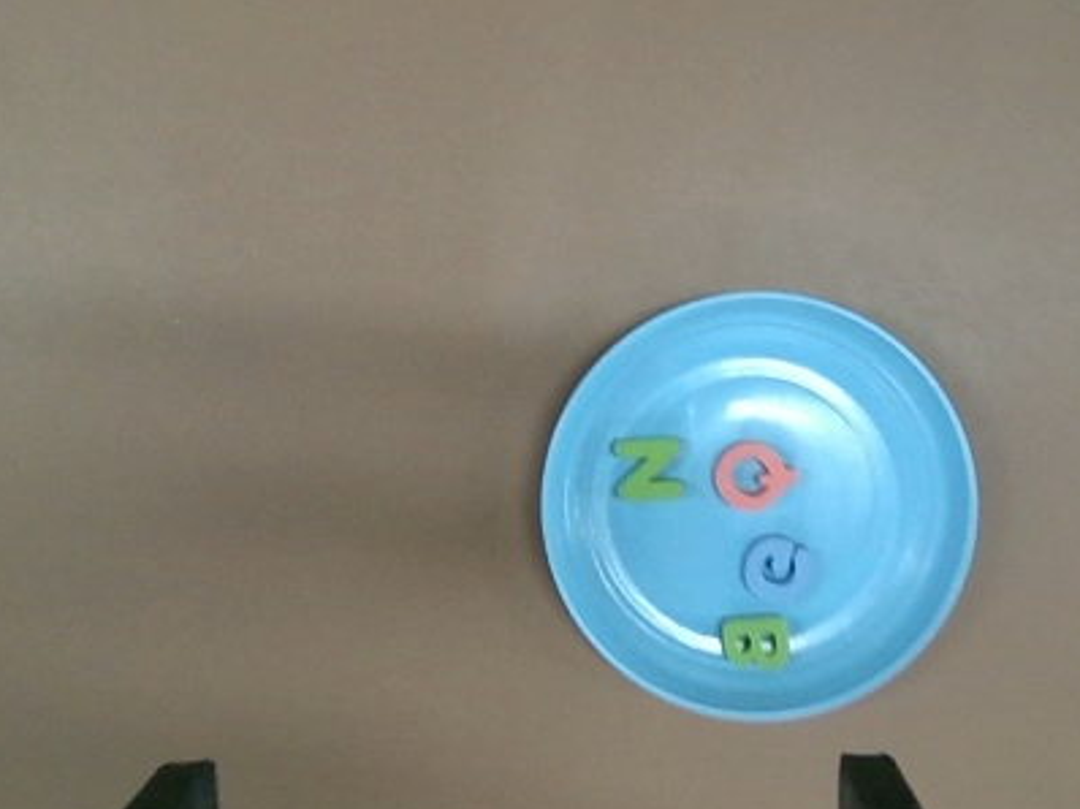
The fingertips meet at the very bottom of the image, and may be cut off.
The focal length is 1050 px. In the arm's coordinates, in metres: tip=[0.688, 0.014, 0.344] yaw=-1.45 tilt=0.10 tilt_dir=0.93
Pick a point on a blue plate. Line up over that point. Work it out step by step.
Blue plate: pixel (894, 427)
Where the gripper would land: (619, 484)
Gap right in the image: about 0.128 m
Gap up in the image: about 0.027 m
Image right, in the arm's axes = (cos(yaw), sin(yaw)) = (cos(-1.45), sin(-1.45)) = (0.121, -0.993)
Image up, in the arm's axes = (-sin(yaw), cos(yaw)) = (0.993, 0.121)
Move = gap right * image right + gap up * image up = 0.128 * (0.121, -0.993) + 0.027 * (0.993, 0.121) = (0.042, -0.124) m
Target = tip + move = (0.688, 0.014) + (0.042, -0.124) = (0.730, -0.110) m
Length of the move = sqrt(0.042^2 + (-0.124)^2) = 0.131 m
Already lined up (within 0.02 m)? 0.131 >= 0.02, so no
